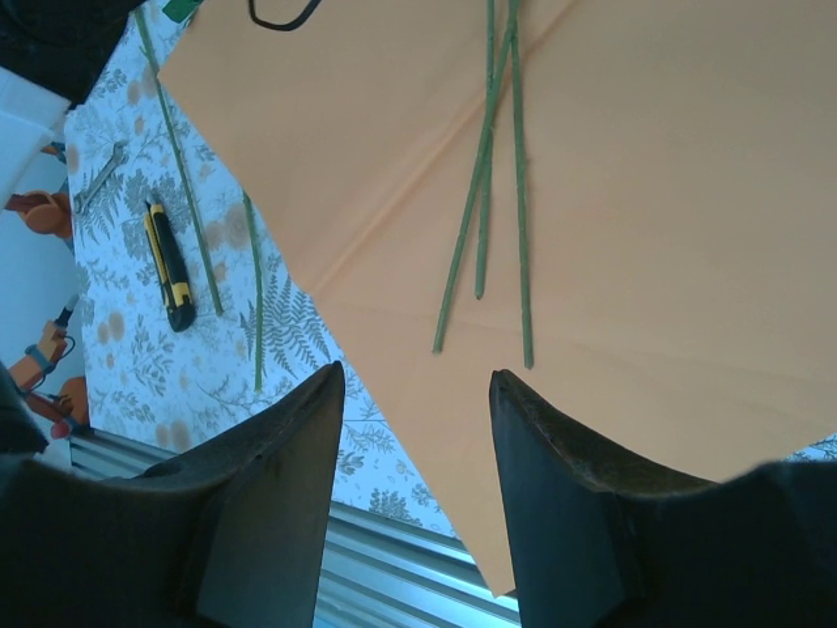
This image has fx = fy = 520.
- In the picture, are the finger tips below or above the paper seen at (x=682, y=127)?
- below
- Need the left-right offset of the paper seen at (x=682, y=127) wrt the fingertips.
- right 14.5 cm
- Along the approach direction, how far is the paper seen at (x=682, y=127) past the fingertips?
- 17.9 cm
